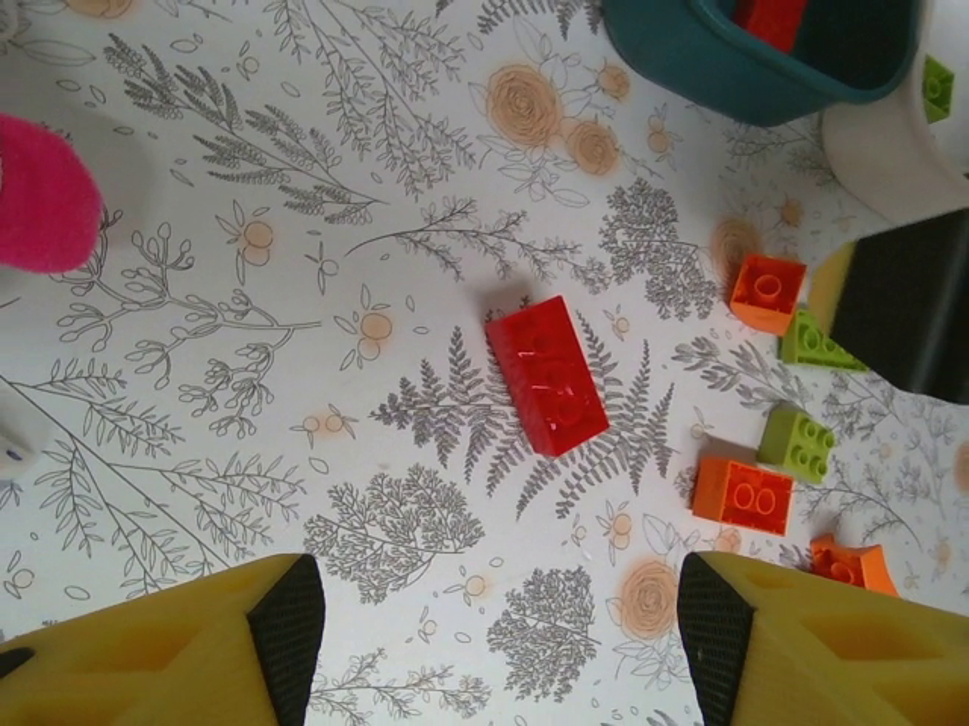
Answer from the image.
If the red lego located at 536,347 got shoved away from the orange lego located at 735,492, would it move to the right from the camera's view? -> no
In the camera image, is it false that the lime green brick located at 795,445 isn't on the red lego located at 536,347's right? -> yes
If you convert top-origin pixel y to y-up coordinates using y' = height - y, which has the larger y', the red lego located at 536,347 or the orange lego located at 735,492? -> the red lego
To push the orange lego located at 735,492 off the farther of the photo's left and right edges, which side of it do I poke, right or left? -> right
